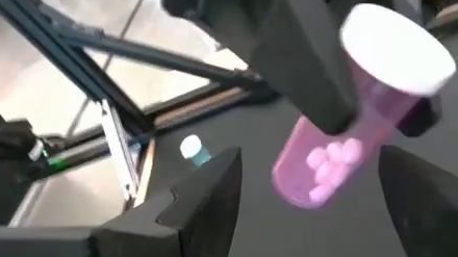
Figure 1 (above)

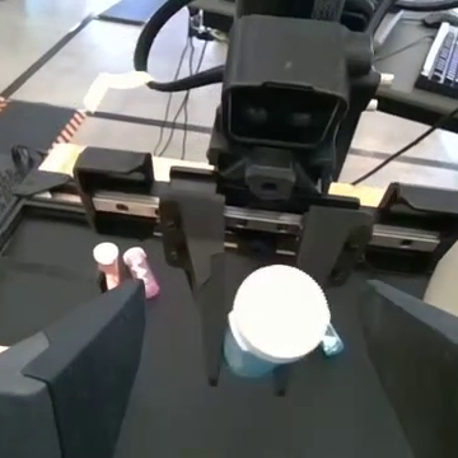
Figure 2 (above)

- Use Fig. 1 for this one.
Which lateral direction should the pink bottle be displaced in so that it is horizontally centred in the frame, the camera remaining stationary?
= left
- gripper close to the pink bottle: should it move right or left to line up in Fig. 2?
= left
